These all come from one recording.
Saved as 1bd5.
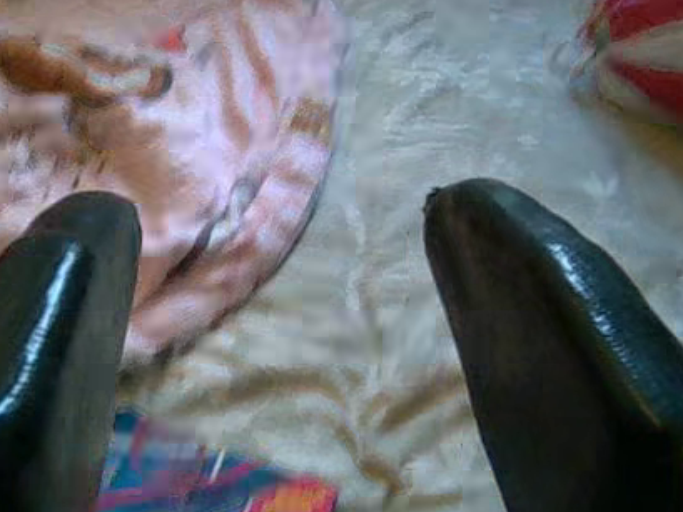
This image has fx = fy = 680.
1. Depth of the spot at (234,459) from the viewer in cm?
40.5 cm
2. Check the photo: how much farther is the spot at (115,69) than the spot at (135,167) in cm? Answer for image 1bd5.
12.7 cm
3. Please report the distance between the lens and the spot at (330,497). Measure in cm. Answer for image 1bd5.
39.3 cm
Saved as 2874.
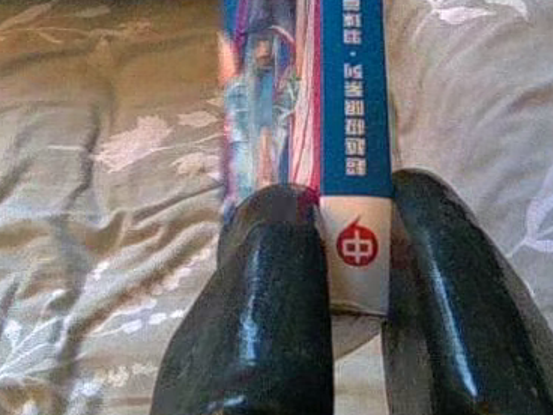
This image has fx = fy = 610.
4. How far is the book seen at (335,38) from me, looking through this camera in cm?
8.9 cm
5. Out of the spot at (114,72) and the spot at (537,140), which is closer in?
the spot at (537,140)
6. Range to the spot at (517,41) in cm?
41.5 cm
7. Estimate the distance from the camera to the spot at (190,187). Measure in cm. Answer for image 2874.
48.8 cm
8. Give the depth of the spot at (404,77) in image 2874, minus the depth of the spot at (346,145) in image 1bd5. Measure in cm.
-21.4 cm
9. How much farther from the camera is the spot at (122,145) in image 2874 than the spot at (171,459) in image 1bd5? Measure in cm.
12.1 cm
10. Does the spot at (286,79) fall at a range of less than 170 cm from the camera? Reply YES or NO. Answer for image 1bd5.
YES
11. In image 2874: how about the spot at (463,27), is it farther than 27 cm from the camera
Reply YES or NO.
YES
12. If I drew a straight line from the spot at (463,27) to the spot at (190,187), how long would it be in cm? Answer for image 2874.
24.5 cm
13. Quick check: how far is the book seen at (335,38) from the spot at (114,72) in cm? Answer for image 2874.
52.1 cm
